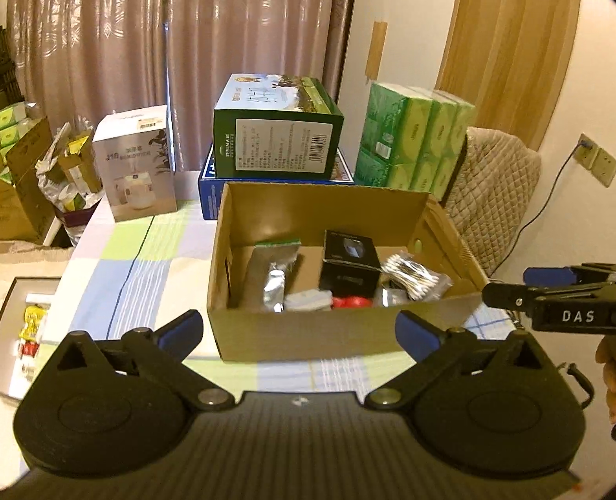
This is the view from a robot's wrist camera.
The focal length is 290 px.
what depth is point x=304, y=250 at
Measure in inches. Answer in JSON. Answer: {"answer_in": 19.7}
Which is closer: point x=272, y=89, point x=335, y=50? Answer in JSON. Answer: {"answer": "point x=272, y=89"}
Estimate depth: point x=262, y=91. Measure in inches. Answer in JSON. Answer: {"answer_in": 18.3}
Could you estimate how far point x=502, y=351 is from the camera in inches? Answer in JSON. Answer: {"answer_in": 2.8}
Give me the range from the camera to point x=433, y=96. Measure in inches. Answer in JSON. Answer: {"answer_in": 18.7}
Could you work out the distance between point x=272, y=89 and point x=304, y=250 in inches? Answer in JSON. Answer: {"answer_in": 11.8}
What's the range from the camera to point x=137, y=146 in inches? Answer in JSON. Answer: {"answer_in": 15.8}
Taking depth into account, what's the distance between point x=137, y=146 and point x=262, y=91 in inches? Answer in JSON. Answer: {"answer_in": 9.4}
